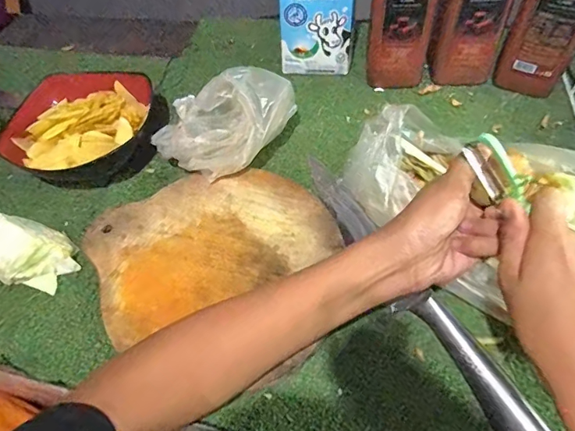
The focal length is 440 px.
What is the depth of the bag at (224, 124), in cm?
51.1
